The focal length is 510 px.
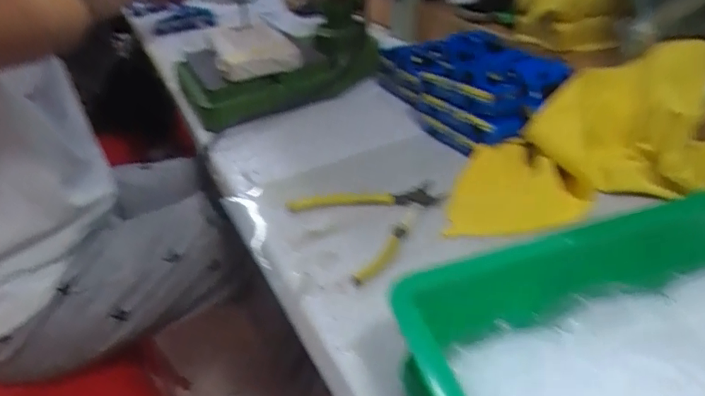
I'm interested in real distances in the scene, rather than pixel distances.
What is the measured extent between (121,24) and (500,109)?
1.03 m

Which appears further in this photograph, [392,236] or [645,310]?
[392,236]

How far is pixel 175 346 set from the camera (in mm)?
1213

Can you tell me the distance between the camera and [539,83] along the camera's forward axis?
0.56 m

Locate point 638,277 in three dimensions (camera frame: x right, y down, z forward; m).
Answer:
(0.198, 0.055, 0.352)

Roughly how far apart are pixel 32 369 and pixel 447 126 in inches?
23.92

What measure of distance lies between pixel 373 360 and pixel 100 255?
44.1cm

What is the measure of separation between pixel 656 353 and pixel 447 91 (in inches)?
14.62

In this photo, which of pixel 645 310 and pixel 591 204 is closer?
pixel 645 310

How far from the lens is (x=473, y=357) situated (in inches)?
12.01

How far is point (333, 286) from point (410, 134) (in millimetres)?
301

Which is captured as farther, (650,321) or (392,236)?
(392,236)

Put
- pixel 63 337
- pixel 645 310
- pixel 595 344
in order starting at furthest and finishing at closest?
pixel 63 337 > pixel 645 310 > pixel 595 344

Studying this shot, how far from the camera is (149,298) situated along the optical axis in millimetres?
666

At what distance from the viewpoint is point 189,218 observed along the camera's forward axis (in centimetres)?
69.8

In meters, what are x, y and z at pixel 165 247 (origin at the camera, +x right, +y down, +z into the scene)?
(-0.249, 0.065, 0.679)

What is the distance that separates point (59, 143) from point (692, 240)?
0.66m

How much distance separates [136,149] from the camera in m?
1.27

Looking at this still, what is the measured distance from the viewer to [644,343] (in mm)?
299

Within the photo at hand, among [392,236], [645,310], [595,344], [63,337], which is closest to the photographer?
[595,344]

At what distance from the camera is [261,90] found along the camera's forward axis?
740mm

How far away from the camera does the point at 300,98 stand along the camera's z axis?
28.66 inches

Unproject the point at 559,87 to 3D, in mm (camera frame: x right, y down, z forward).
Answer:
(234, -125, 574)
